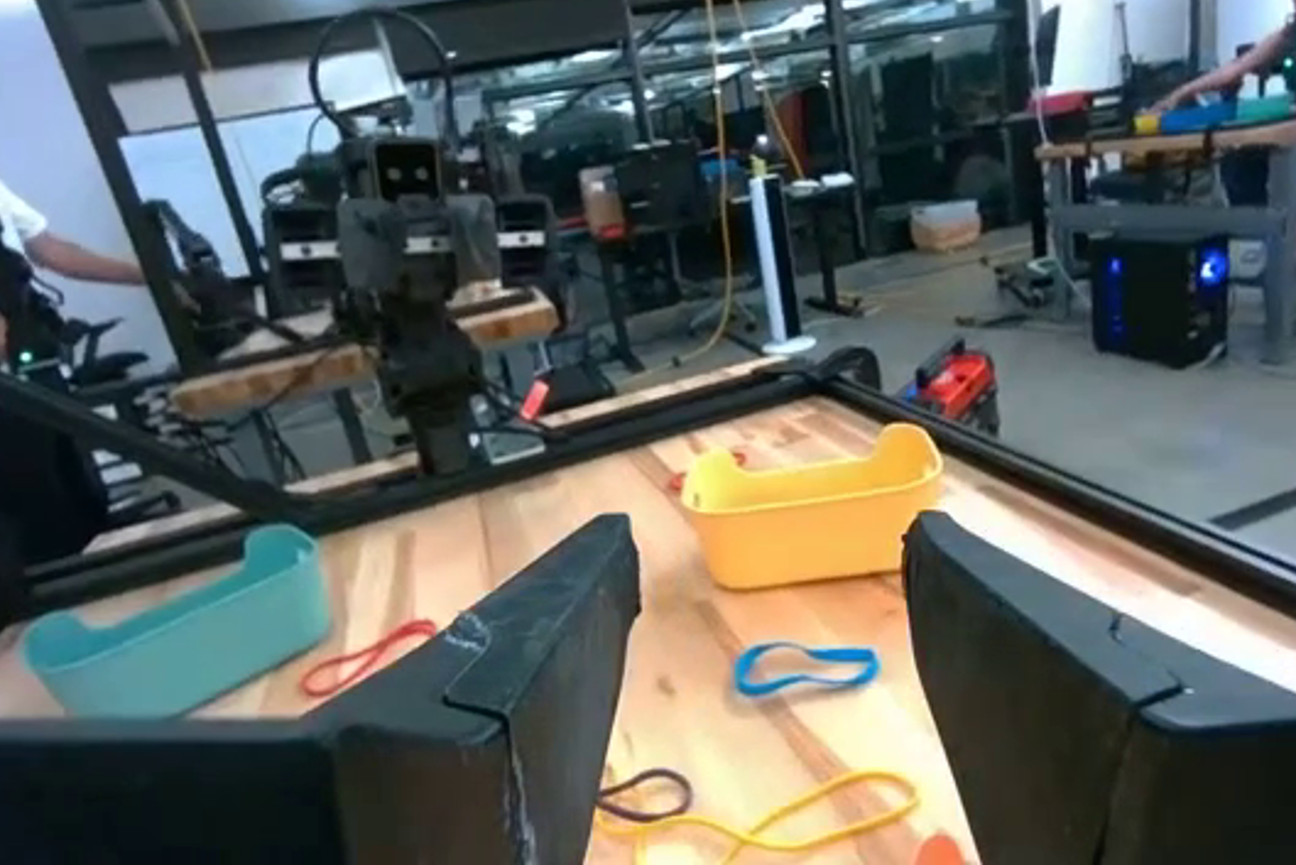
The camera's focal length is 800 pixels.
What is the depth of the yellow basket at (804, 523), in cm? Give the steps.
True size ≈ 14.2 cm
Edge pixels: (693, 526), (938, 491)
Size in the image = √((938 − 693)² + (526 − 491)²) = 247 px
Distance = focal length × true size ÷ size in the image = 800 × 14.2 ÷ 247 = 46.0 cm
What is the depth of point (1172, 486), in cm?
229.0
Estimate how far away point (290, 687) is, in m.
0.470
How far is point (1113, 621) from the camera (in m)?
0.075
